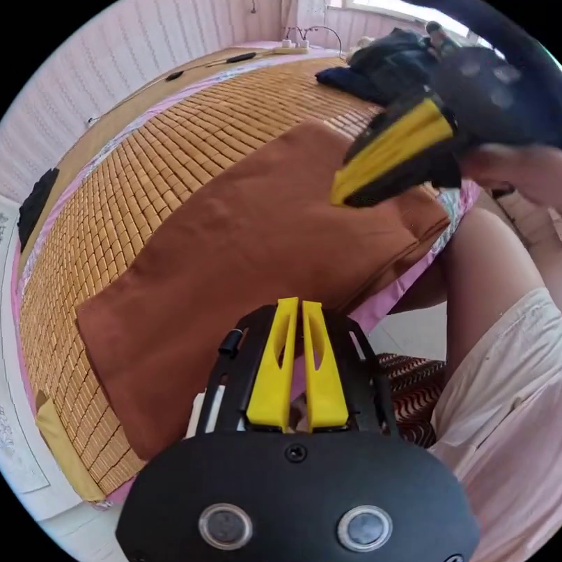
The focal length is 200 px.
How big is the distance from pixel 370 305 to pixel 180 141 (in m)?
0.590

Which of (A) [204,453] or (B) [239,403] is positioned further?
(B) [239,403]

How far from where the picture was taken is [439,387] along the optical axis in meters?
0.270

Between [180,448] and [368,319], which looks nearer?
[180,448]

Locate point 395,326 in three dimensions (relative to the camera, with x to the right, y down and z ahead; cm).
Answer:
(50.3, 19.8, 75.4)

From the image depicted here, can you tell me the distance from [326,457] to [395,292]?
0.963 feet

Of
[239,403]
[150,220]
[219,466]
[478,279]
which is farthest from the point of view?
[150,220]

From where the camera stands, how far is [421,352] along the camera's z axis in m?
0.703

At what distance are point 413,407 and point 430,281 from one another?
29.2cm

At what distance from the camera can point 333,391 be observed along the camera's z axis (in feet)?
0.211

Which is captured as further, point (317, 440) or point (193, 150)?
point (193, 150)

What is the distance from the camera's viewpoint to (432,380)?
0.309 metres

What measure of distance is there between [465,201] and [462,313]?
27.2cm

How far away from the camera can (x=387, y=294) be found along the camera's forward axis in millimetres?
273

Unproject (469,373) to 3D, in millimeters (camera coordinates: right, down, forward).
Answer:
(258, 123, 169)

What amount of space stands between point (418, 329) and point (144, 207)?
3.533ft

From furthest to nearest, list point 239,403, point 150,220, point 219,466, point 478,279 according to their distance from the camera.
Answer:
point 150,220 → point 478,279 → point 239,403 → point 219,466

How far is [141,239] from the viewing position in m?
0.327

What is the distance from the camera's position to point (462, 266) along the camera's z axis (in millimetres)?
264

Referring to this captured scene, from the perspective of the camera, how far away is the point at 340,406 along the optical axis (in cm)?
5.8

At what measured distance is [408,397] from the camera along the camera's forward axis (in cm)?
29.4

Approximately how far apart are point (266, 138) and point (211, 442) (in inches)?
18.90

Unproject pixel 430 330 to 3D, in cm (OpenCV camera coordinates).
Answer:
(70.3, 22.4, 73.6)
